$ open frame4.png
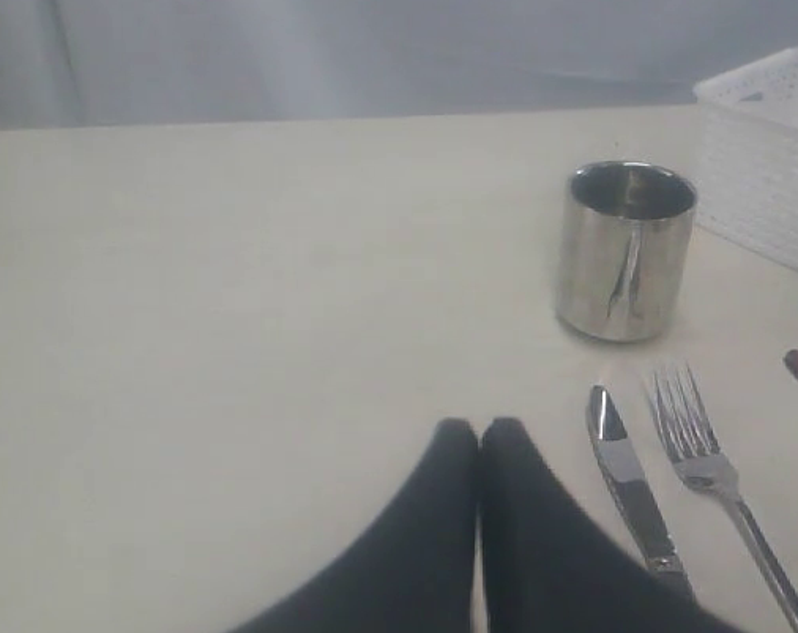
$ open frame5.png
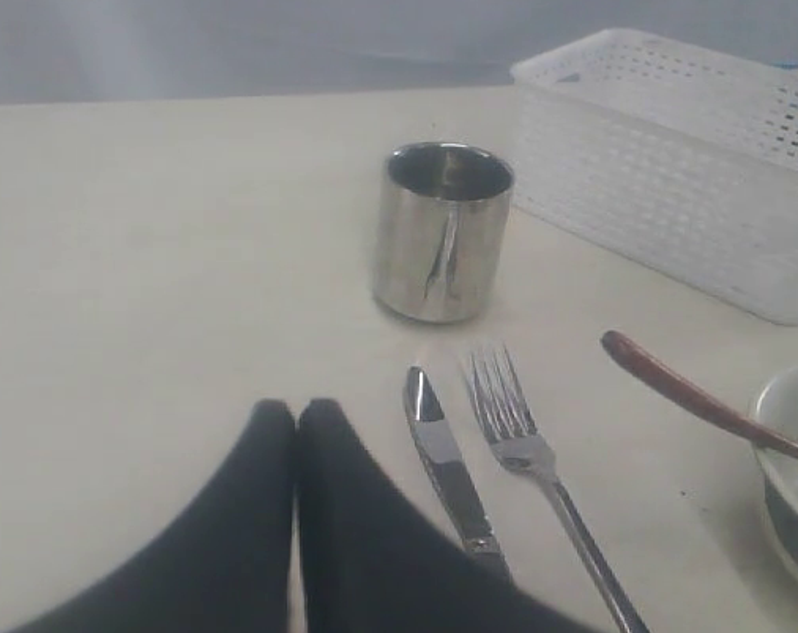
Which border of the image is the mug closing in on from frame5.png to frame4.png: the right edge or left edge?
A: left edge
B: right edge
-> B
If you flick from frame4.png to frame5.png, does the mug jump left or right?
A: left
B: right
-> A
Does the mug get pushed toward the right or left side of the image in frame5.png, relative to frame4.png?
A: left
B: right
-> A
